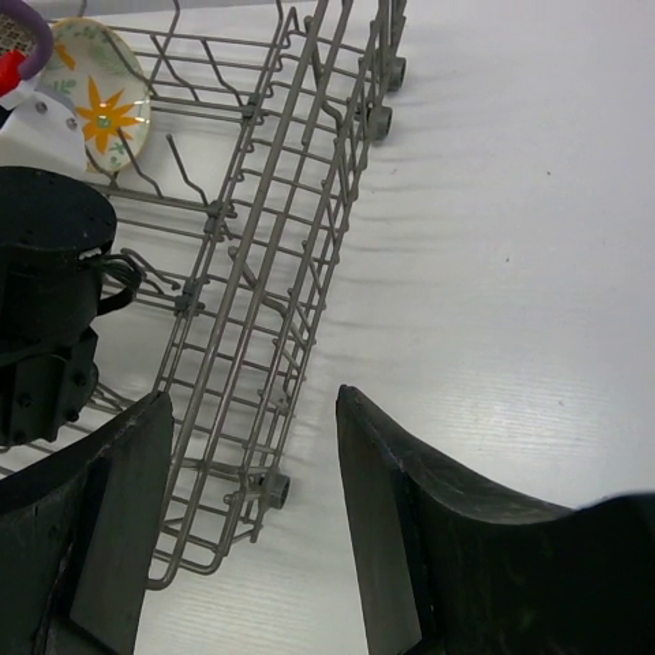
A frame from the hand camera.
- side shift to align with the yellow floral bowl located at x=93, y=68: 15.2 centimeters to the left
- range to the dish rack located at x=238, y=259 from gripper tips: 9.2 centimeters
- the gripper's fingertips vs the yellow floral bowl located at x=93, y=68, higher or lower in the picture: lower
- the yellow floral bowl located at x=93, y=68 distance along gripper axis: 40.4 centimeters
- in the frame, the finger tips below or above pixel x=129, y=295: below
